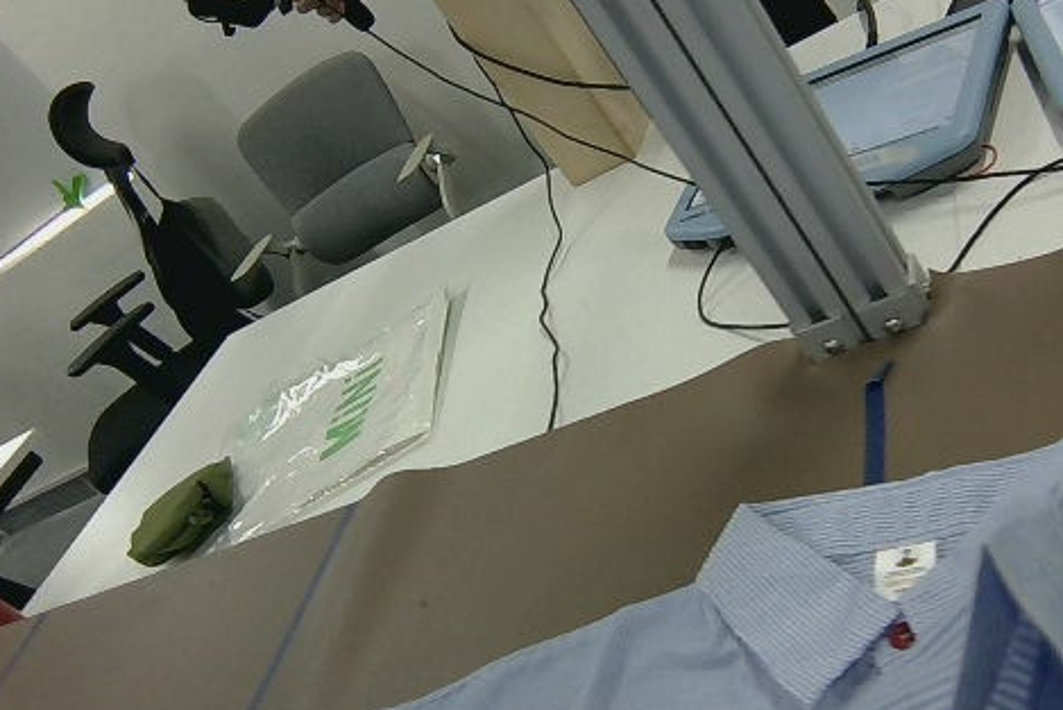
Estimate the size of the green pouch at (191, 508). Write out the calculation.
Actual span ≈ 13.3 cm
Edge pixels: (138, 562), (230, 470)
Span in pixels = √((230 − 138)² + (562 − 470)²) = 130 px
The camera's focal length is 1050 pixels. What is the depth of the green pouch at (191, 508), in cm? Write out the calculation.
Depth = focal length × actual span ÷ span in pixels = 1050 × 13.3 ÷ 130 = 107.4 cm
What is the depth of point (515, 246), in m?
1.23
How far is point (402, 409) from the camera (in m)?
1.07
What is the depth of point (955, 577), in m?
0.39
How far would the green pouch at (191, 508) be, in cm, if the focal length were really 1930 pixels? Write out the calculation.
Depth = focal length × actual span ÷ span in pixels = 1930 × 13.3 ÷ 130 = 197.5 cm
